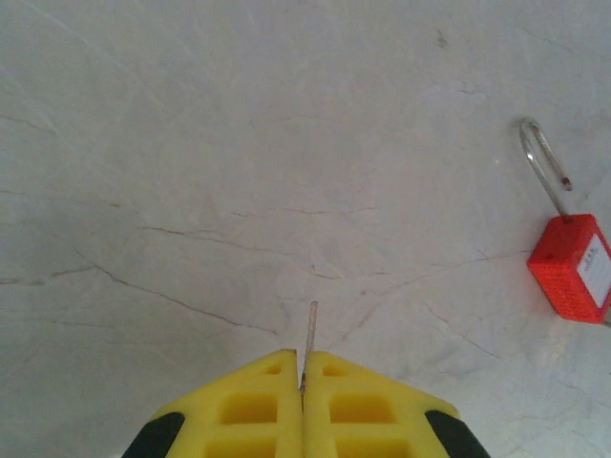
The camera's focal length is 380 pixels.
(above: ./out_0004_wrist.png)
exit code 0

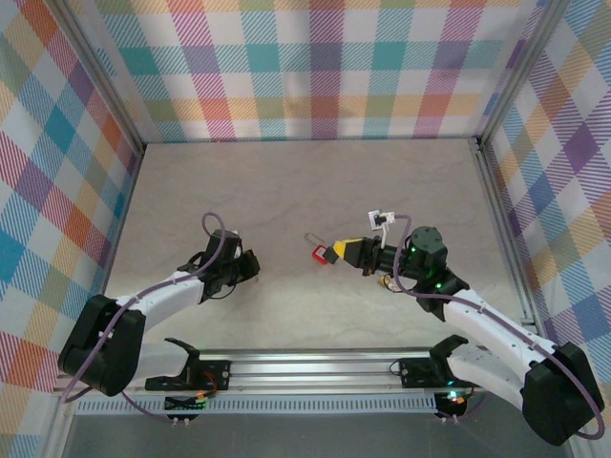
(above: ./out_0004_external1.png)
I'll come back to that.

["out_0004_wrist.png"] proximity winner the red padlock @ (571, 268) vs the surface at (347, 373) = the surface at (347, 373)
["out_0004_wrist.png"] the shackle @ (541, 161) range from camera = 20.8 centimeters
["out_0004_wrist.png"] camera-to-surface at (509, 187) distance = 19.2 centimeters
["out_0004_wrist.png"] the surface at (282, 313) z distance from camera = 12.7 centimeters
